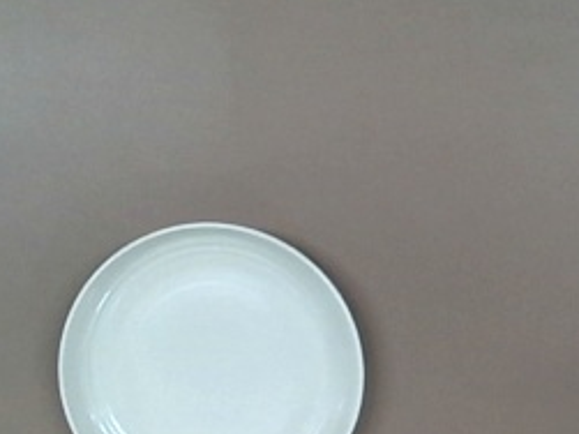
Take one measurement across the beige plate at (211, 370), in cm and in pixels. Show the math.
Actual size ≈ 20.1 cm
Edge pixels: (58, 371), (365, 371)
Size in the image = 365 - 58 = 307 px
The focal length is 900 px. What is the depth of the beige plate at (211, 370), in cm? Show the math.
Depth = focal length · actual size / size in the image = 900 · 20.1 / 307 = 58.9 cm
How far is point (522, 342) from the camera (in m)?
0.602
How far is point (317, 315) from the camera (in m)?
0.589
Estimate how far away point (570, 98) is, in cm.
57.6
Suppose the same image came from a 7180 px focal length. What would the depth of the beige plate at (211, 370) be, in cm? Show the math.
Depth = focal length · actual size / size in the image = 7180 · 20.1 / 307 = 470.1 cm
